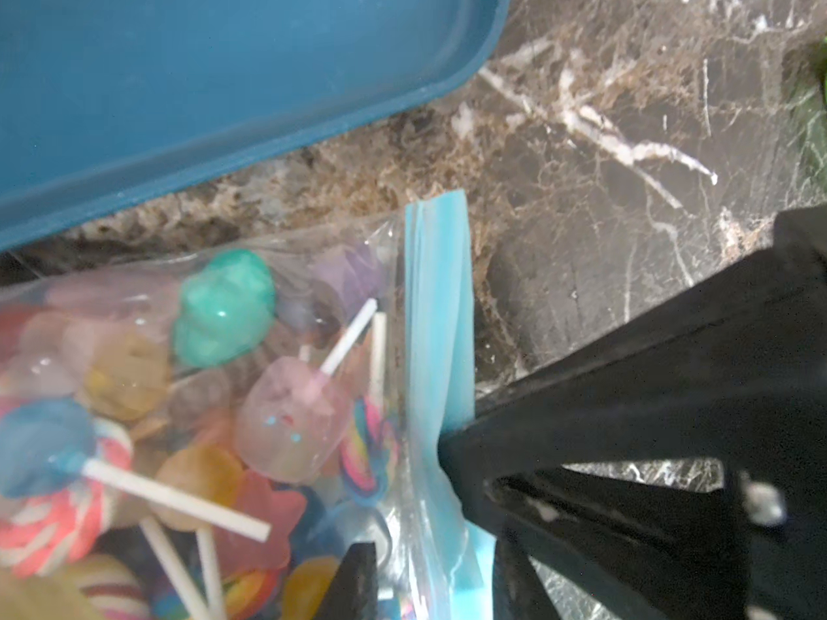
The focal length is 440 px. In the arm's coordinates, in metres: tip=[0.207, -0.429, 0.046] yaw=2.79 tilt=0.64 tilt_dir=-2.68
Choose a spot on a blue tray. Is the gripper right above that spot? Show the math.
Blue tray: at (48, 74)
Going straight down, the gripper lands at: (417, 549)
Error right in the picture ≈ -0.069 m
Error up in the picture ≈ 0.094 m
Picture right, in the arm's axes = (cos(yaw), sin(yaw)) = (cos(2.79), sin(2.79)) = (-0.939, 0.344)
Picture up, in the arm's axes = (-sin(yaw), cos(yaw)) = (-0.344, -0.939)
Move = error right × picture right + error up × picture up = -0.069 × (-0.939, 0.344) + 0.094 × (-0.344, -0.939) = (0.032, -0.112) m
New position = tip + move = (0.207, -0.429) + (0.032, -0.112) = (0.239, -0.541) m
Distance to move = √(0.032² + (-0.112)²) = 0.116 m
Lined up (within 0.02 m)? 0.116 ≥ 0.02, so no
